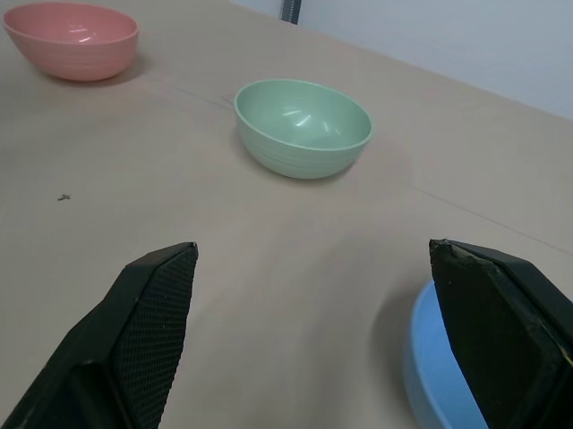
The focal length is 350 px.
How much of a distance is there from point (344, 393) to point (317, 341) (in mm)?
33

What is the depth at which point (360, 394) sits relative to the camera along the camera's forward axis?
20.5 cm

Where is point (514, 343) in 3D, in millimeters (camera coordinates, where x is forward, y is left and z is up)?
(64, -42, -24)

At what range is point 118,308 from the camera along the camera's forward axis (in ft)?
0.211

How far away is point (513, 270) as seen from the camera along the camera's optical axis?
0.233ft

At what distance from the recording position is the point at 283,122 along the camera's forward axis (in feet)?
1.214

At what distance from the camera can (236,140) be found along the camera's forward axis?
35.7cm

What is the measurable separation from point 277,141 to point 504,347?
0.772ft

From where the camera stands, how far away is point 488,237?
0.320 metres

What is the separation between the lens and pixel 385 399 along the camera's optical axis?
20.5cm

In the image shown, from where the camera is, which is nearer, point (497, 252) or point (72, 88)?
point (497, 252)

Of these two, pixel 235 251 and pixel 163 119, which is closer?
pixel 235 251

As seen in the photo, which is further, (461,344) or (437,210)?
(437,210)

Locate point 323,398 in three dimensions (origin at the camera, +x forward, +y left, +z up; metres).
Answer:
(0.201, -0.024, -0.106)

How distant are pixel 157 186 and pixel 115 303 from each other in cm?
24.2

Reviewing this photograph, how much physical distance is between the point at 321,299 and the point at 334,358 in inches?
1.61

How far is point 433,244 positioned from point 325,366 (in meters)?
0.141

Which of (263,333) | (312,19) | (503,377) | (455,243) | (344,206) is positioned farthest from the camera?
(312,19)

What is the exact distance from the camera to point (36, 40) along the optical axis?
327mm

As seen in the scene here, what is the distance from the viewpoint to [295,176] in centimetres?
31.7

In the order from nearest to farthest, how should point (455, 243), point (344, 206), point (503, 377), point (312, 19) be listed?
point (503, 377) → point (455, 243) → point (344, 206) → point (312, 19)

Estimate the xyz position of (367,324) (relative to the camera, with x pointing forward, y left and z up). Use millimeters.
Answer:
(237, -58, -75)

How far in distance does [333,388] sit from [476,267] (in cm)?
15.8
